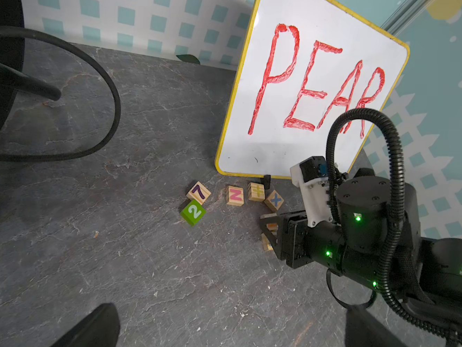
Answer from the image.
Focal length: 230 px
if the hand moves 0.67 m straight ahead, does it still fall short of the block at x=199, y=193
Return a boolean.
false

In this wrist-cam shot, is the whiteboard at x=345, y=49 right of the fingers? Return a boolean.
true

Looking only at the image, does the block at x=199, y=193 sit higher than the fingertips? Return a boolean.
true

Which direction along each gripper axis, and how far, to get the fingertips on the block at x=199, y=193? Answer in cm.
left by 4.9 cm, down by 9.9 cm and forward by 28.4 cm

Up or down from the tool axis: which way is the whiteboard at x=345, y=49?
up

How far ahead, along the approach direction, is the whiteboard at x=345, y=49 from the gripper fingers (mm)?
379 mm

